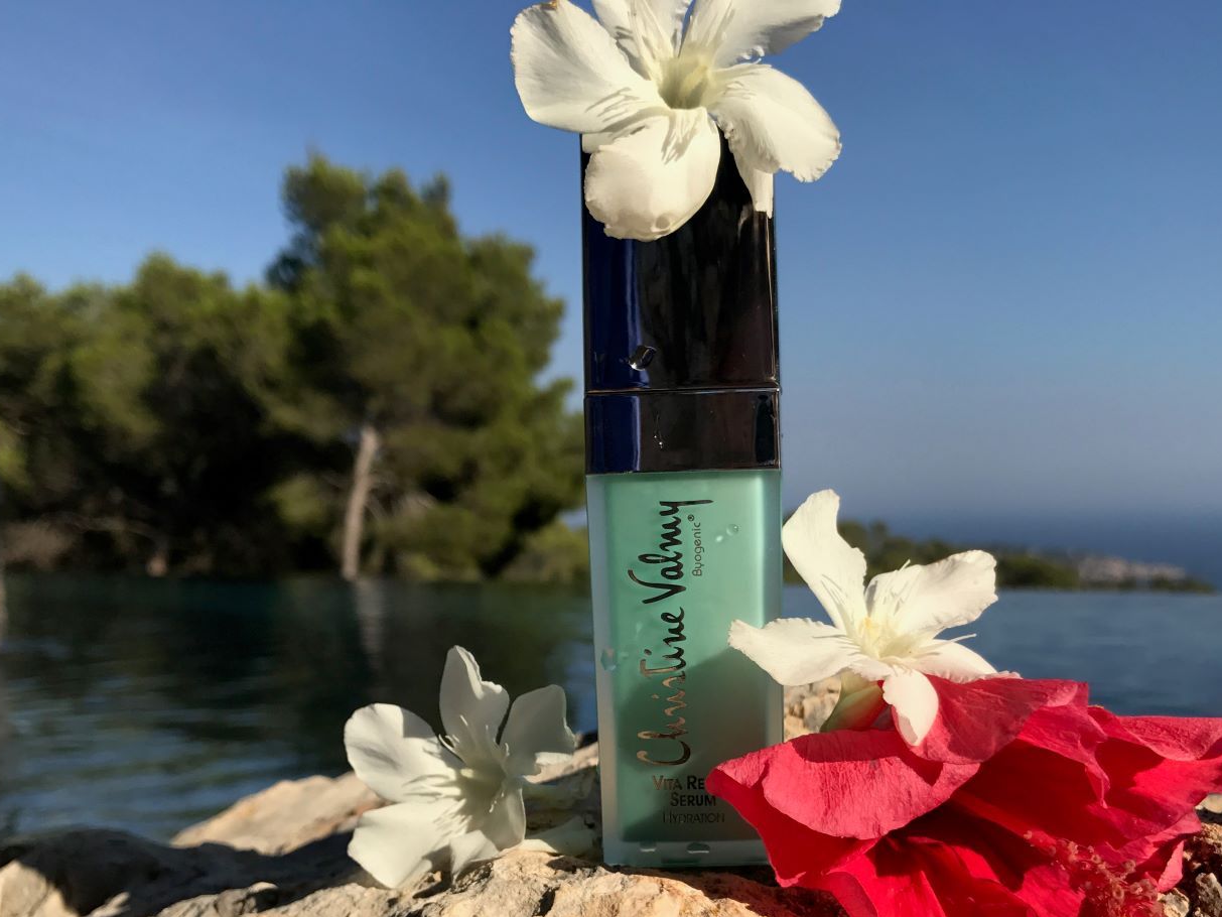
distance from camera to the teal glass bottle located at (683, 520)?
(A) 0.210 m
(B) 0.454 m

(A)

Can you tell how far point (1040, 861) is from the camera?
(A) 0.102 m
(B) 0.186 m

(B)

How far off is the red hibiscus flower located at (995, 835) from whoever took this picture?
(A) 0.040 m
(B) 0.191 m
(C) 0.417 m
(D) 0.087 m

(B)

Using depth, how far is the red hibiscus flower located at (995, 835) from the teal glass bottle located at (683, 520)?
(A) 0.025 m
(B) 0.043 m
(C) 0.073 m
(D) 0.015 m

(C)

